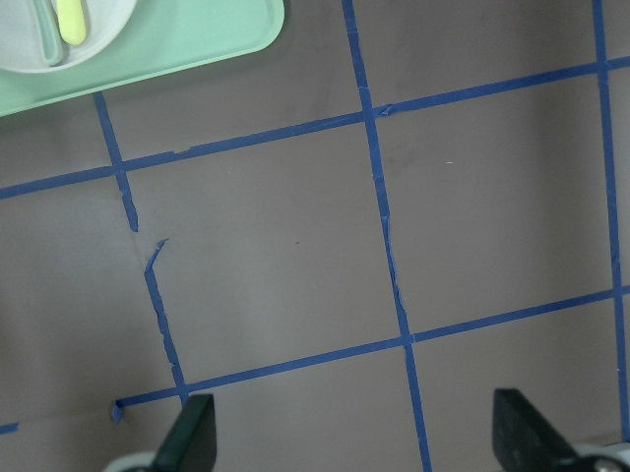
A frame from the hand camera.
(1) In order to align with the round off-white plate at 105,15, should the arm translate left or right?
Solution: left
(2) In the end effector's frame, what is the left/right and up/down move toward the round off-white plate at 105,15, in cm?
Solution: left by 20.2, up by 22.9
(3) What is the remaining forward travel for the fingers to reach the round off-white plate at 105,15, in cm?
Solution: 26.6
